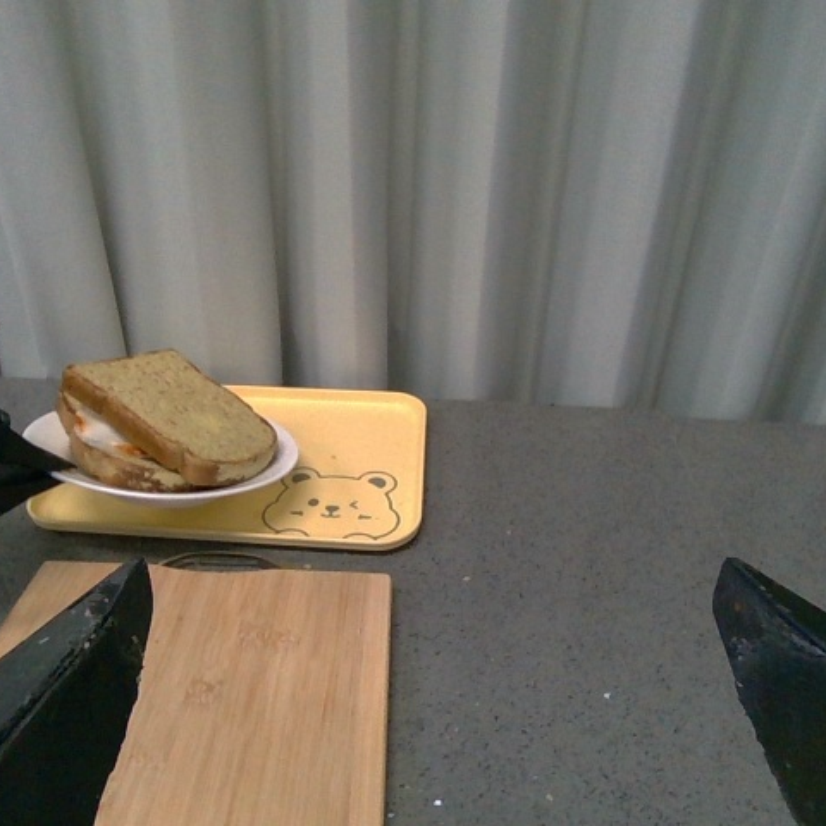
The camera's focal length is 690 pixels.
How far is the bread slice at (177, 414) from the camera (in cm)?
51.6
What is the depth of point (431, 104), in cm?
59.8
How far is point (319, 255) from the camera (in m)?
0.647
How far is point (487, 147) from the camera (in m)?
0.589
